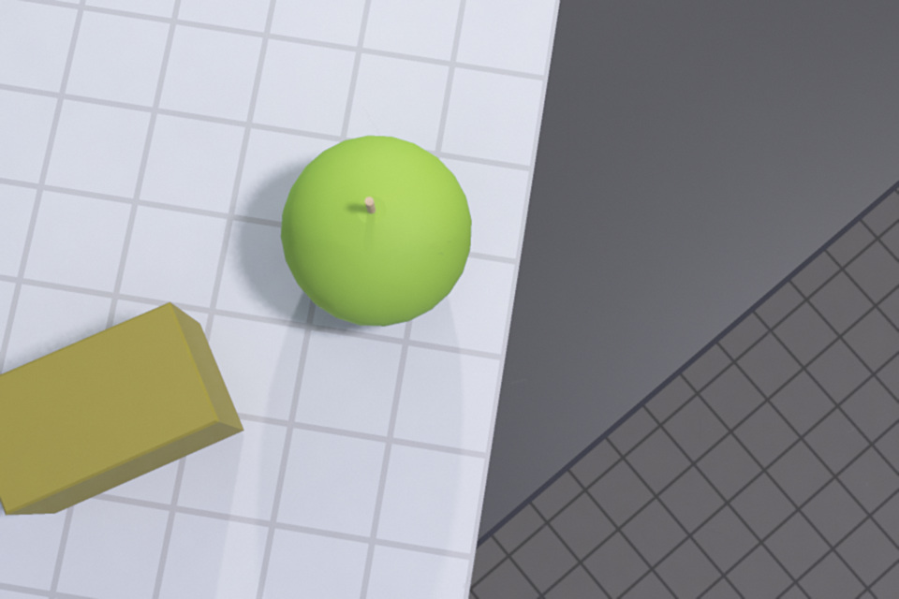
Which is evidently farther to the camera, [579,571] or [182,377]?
[579,571]

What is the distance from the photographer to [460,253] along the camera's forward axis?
1.176ft

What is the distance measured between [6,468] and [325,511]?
0.329ft

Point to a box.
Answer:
(110, 411)

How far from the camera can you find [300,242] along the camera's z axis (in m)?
0.351

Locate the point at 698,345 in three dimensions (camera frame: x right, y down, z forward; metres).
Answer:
(0.084, 0.016, 0.393)

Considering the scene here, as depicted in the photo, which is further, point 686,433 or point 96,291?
point 686,433

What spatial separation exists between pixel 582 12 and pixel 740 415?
0.901 m

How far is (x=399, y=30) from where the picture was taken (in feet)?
1.351

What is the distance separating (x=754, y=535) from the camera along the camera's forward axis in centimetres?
122.4

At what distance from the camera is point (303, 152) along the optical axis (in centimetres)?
40.4

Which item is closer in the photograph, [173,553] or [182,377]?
[182,377]

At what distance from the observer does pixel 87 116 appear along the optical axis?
40.6 centimetres

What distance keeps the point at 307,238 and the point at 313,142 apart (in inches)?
2.63

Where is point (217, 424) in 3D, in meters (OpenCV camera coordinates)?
(-0.069, 0.037, 0.348)

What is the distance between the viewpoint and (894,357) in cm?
125.6

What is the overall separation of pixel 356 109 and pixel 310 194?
0.067 metres

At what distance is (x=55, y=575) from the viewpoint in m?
0.380
